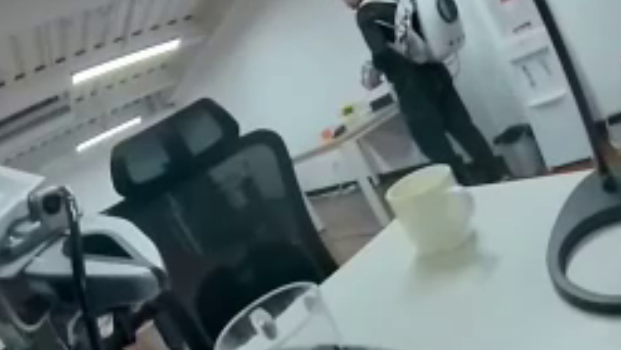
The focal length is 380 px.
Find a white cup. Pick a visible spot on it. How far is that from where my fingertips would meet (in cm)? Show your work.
Where the fingertips would meet: pixel (322, 342), depth ≈ 10.7 cm
White cup: pixel (428, 200), depth ≈ 43.2 cm
Forward = object depth - fingertip depth = 43.2 - 10.7 = 32.5 cm
Right of the fingertips ≈ 10.3 cm
Down from the fingertips ≈ -1.1 cm
Straight-line distance = √(forward² + right² + down²) = √(32.5² + 10.3² + (-1.1)²) = 34.1 cm
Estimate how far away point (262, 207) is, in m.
1.00
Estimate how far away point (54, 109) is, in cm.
388.0
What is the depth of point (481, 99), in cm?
259.1
